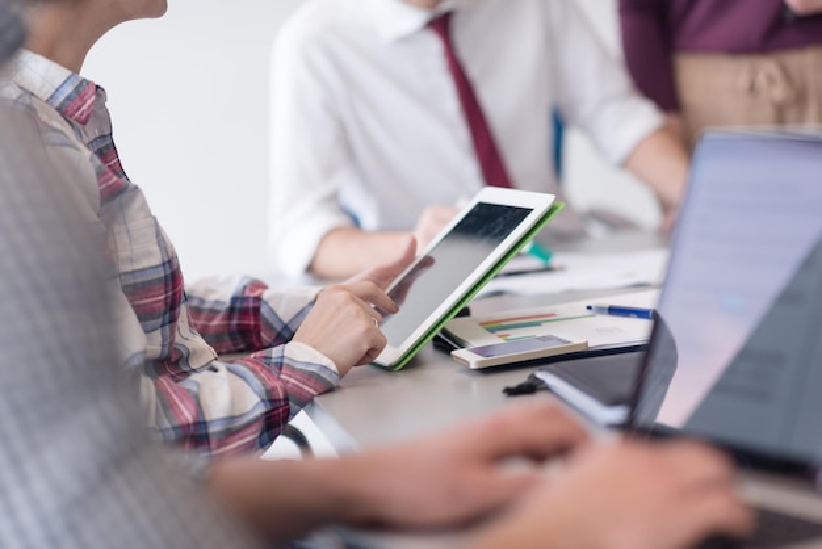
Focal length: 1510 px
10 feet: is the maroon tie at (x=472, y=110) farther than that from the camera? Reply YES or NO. NO
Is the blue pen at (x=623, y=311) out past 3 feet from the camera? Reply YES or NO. YES
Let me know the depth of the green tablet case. approx. 4.5 feet
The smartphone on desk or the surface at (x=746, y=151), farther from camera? the smartphone on desk
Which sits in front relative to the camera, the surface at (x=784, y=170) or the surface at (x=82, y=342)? the surface at (x=82, y=342)
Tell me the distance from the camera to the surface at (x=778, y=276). approx. 3.5 feet
